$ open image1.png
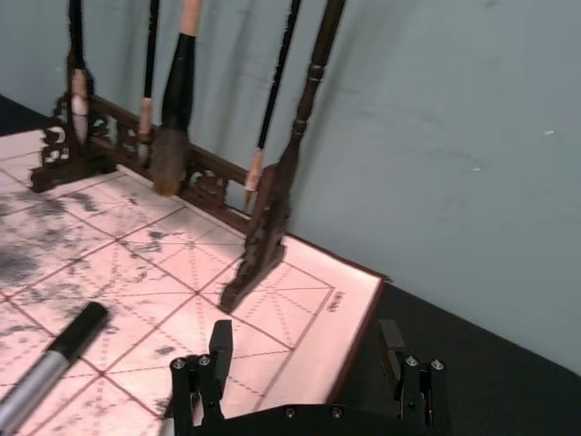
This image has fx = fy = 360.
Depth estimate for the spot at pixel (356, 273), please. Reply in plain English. Around 16.1 inches.
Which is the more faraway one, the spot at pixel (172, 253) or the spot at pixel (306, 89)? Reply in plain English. It would be the spot at pixel (172, 253).
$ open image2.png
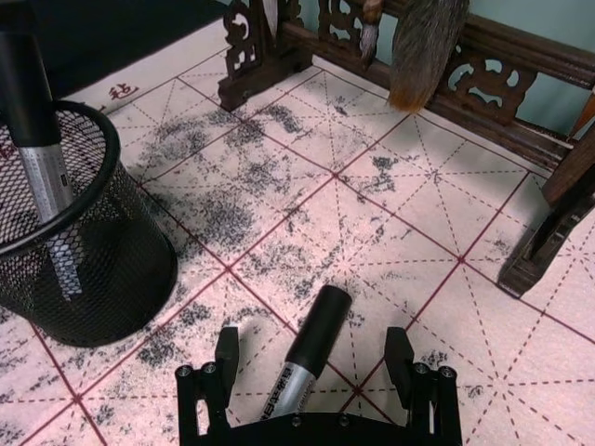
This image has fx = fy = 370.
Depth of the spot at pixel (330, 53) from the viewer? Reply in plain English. It's about 10.2 inches away.
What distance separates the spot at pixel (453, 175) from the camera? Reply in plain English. About 10.3 inches from the camera.
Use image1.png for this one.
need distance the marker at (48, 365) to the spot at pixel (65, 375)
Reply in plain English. Estimated: 0.7 inches.
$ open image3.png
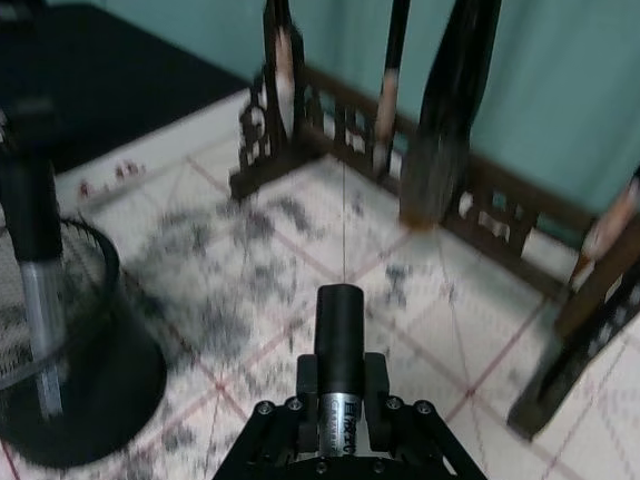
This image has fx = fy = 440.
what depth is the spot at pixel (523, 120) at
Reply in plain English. The spot at pixel (523, 120) sits about 12.4 inches away.
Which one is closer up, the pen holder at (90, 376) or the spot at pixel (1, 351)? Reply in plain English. Closer: the pen holder at (90, 376)
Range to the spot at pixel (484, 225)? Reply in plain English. About 9.7 inches.
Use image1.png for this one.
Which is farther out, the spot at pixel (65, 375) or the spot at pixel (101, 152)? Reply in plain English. The spot at pixel (101, 152), it's more distant.
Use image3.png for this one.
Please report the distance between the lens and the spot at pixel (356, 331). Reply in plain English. 6.6 inches.
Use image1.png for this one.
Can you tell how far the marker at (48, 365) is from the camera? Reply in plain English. Maybe 8.8 inches.
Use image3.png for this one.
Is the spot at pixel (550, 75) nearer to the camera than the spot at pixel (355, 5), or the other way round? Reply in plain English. The nearer one is the spot at pixel (550, 75).
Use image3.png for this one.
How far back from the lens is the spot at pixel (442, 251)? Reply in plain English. The depth is 12.6 inches.
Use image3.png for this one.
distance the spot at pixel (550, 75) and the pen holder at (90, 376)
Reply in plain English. Around 12.6 inches, point to point.
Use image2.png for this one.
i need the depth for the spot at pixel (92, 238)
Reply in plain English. Roughly 6.0 inches.
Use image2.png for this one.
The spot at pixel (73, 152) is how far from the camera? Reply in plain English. Maybe 7.7 inches.
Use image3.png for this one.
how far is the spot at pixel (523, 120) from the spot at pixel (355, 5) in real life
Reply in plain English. Looks like 6.5 inches.
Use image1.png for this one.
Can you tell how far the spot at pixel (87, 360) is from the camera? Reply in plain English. Somewhere near 9.8 inches.
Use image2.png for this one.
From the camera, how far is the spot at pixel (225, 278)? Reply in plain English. Its depth is about 8.8 inches.
